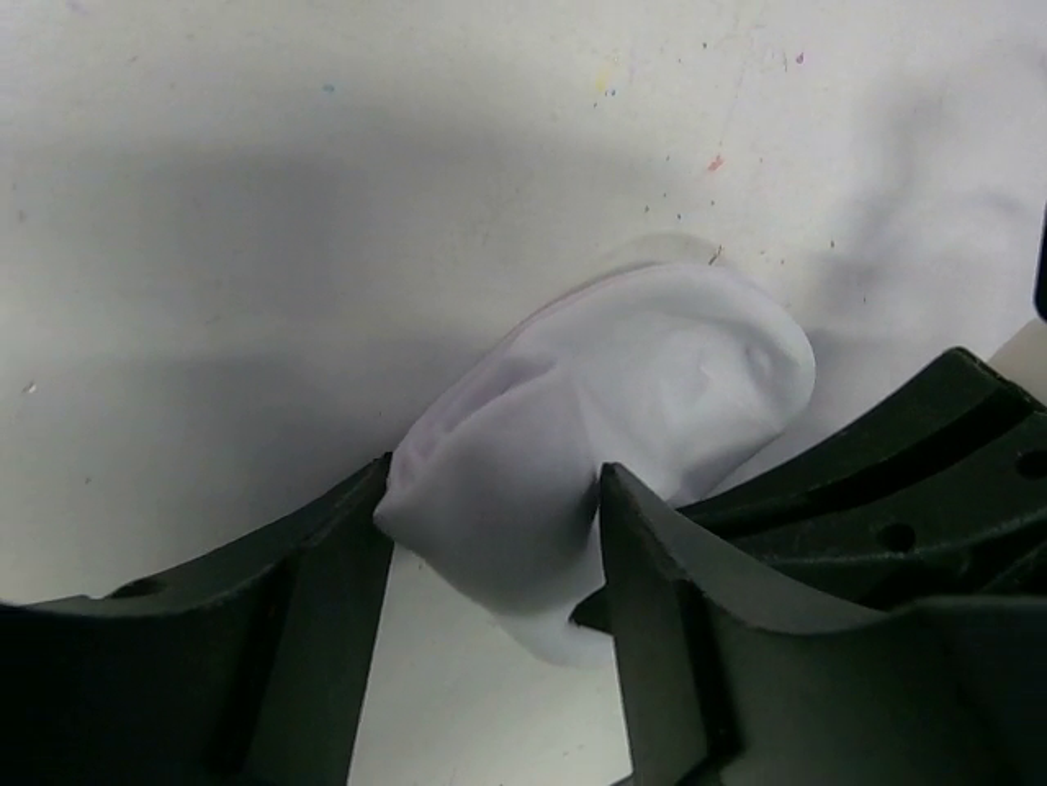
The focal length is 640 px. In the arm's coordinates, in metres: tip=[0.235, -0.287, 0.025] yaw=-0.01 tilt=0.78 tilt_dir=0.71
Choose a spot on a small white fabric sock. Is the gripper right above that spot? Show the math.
Small white fabric sock: pixel (666, 369)
Where the gripper would land: (495, 473)
Gap right in the image ≈ 0.058 m
Gap up in the image ≈ 0.014 m
Image right, in the arm's axes = (cos(yaw), sin(yaw)) = (cos(-0.01), sin(-0.01)) = (1.000, -0.010)
Image up, in the arm's axes = (-sin(yaw), cos(yaw)) = (0.010, 1.000)
Move = gap right × image right + gap up × image up = 0.058 × (1.000, -0.010) + 0.014 × (0.010, 1.000) = (0.058, 0.013) m
New position = tip + move = (0.235, -0.287) + (0.058, 0.013) = (0.293, -0.274) m
Length of the move = √(0.058² + 0.013²) = 0.059 m
Lined up (within 0.02 m)? 0.059 ≥ 0.02, so no
